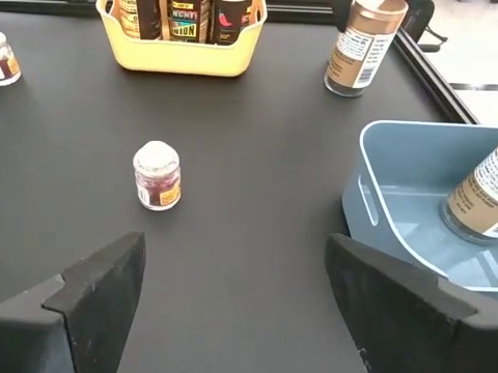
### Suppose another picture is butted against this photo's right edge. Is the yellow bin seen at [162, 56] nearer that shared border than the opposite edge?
no

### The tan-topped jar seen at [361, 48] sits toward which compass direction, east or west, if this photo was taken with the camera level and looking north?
east

